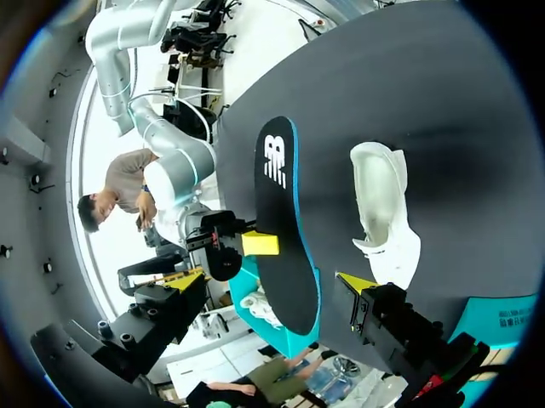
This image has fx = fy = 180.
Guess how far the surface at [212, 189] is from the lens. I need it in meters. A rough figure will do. Roughly 1.08 m.
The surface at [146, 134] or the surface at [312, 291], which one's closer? The surface at [312, 291].
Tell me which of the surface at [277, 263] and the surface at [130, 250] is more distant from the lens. The surface at [130, 250].
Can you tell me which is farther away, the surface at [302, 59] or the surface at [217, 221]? The surface at [302, 59].
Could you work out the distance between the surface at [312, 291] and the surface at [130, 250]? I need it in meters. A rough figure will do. Roughly 3.10 m.
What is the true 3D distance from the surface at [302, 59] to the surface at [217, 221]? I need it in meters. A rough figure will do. Roughly 0.49 m.
